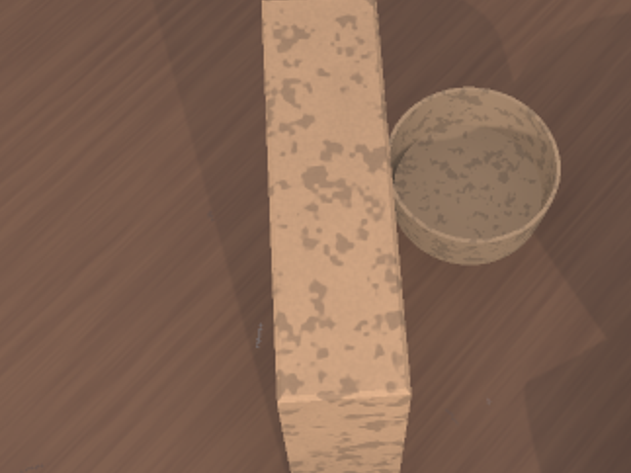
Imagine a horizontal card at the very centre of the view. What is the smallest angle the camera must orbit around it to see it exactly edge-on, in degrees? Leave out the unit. 66
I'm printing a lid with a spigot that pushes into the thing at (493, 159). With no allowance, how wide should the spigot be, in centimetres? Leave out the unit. 4.2
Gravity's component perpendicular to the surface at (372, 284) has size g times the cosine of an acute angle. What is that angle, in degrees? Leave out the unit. 0
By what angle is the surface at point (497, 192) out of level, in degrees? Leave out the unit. 0
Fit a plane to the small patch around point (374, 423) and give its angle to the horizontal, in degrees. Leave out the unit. 90
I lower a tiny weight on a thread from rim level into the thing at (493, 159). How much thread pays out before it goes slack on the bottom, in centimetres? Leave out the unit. 1.6
